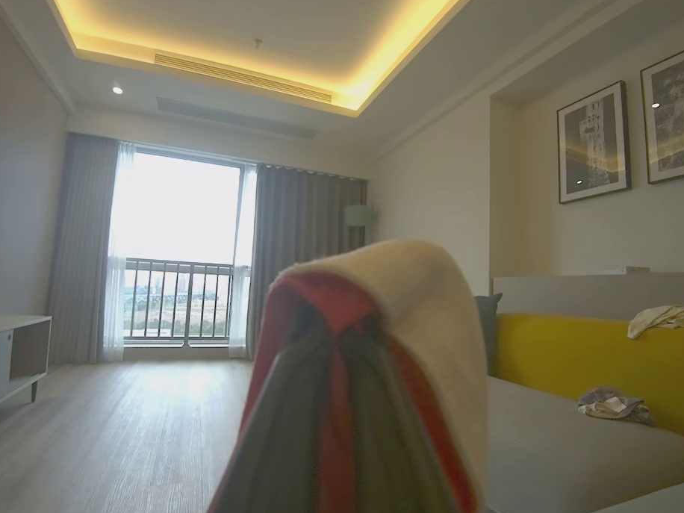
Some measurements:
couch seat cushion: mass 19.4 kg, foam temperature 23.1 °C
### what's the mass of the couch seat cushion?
The couch seat cushion has a mass of 19.4 kg.

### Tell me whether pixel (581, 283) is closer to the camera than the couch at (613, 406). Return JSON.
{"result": false}

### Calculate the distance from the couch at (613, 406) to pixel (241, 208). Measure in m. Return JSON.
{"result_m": 3.15}

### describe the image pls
A living room with a grey and yellow couch, a curtained window onto a railing, framed pictures on the wall, and a gripper with cloth over it up close.

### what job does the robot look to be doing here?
Picking up cloths or laundry

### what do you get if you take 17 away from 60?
60 minus 17 is 43.

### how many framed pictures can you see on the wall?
There are two framed pictures, one of them cut off by the edge.

